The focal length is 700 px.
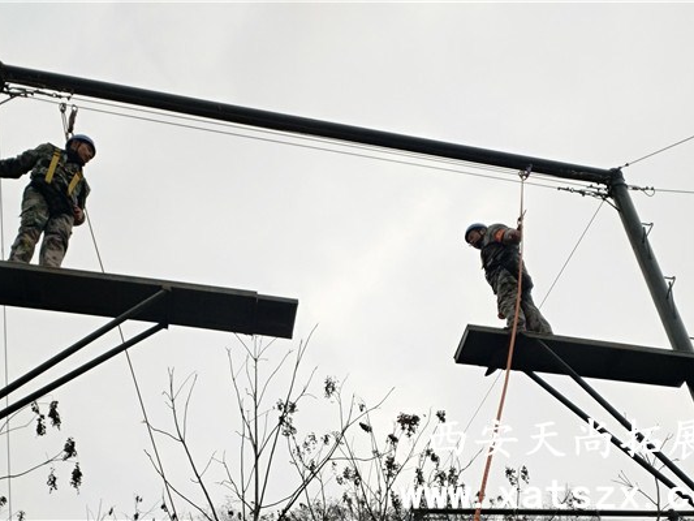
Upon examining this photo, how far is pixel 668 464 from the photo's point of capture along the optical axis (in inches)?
199

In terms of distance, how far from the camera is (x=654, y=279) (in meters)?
6.05

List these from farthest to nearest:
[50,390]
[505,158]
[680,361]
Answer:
[505,158] → [680,361] → [50,390]

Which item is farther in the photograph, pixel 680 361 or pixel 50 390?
pixel 680 361

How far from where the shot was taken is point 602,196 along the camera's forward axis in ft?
22.2

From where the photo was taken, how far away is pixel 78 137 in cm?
610

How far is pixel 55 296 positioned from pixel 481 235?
4.06 m

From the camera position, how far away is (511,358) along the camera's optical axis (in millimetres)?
4988

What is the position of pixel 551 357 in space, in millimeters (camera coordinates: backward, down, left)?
(-5431, 754, -1589)

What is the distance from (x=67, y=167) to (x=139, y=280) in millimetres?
1731

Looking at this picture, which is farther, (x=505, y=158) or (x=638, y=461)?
(x=505, y=158)

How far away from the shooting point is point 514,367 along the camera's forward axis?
18.3ft

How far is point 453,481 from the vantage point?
7.93m

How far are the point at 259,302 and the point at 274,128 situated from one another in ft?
7.02

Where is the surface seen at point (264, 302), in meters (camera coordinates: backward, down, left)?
(-4.90, 0.30, 0.57)

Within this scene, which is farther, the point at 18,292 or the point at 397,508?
the point at 397,508

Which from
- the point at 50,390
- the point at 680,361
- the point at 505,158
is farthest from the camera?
the point at 505,158

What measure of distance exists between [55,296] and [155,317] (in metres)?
0.69

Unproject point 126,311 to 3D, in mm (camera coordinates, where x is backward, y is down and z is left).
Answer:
(-4760, 347, 1486)

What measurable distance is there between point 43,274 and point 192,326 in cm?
105

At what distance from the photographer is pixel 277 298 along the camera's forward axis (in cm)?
491

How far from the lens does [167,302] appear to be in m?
4.89

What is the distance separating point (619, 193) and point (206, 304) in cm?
410
